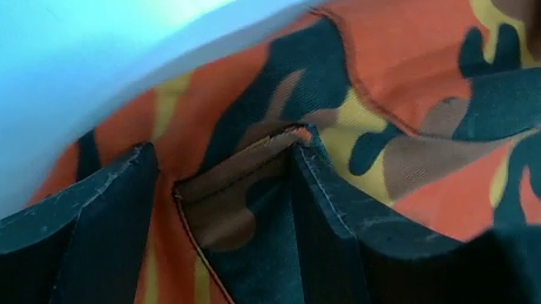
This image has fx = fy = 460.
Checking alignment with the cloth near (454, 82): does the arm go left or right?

right

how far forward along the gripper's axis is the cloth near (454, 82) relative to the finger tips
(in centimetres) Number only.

3.6

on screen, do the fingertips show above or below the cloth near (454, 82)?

below

